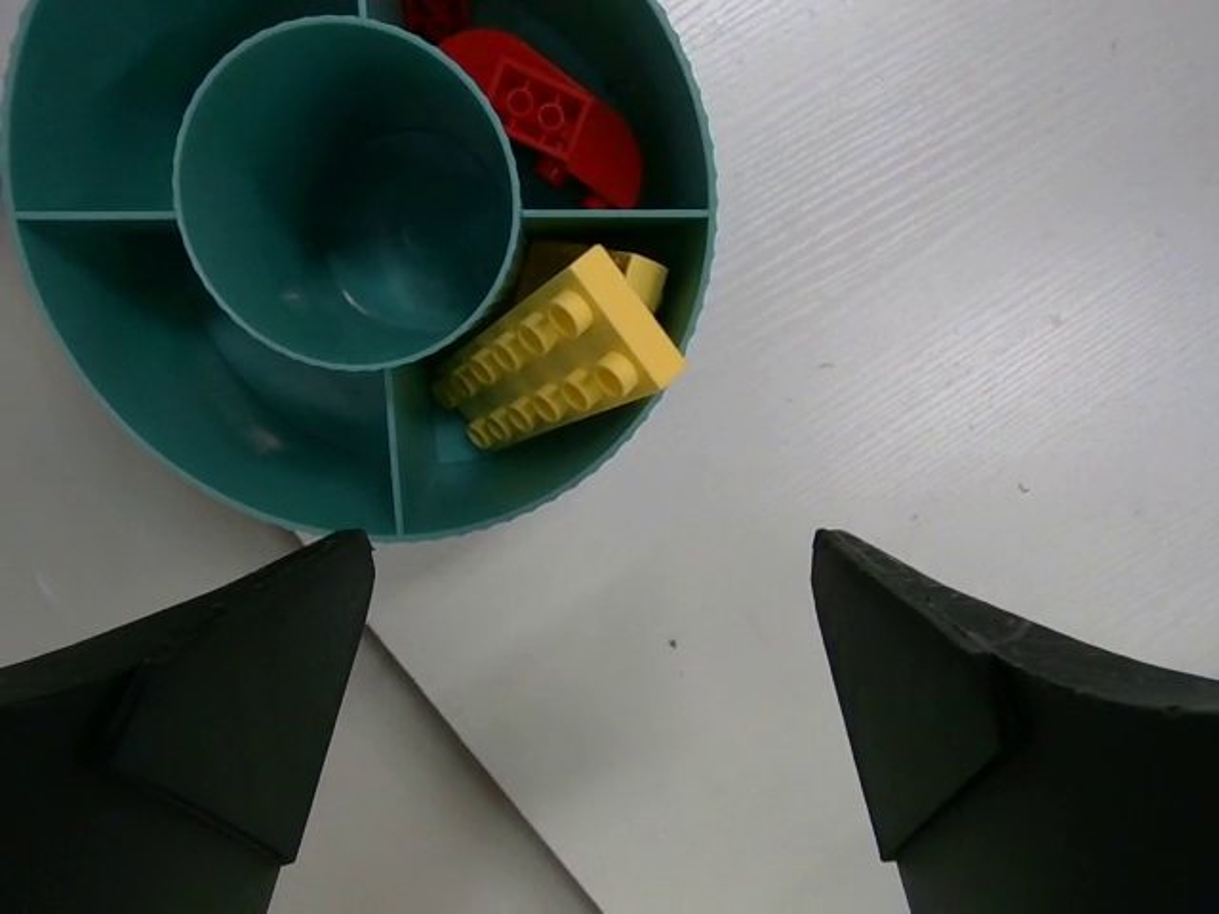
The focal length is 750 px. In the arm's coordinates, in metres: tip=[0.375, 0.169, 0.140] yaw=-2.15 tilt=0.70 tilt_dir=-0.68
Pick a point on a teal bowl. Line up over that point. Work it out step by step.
Teal bowl: pixel (263, 223)
Where the gripper would land: (571, 446)
Error right in the image: about -0.076 m
Error up in the image: about 0.069 m
Image right, in the arm's axes = (cos(yaw), sin(yaw)) = (cos(-2.15), sin(-2.15)) = (-0.547, -0.837)
Image up, in the arm's axes = (-sin(yaw), cos(yaw)) = (0.837, -0.547)
Move = error right * image right + error up * image up = -0.076 * (-0.547, -0.837) + 0.069 * (0.837, -0.547) = (0.099, 0.026) m
New position = tip + move = (0.375, 0.169) + (0.099, 0.026) = (0.474, 0.195) m
Distance to move = sqrt(0.099^2 + 0.026^2) = 0.102 m
Lined up before the move (within 0.02 m)? 0.102 >= 0.02, so no
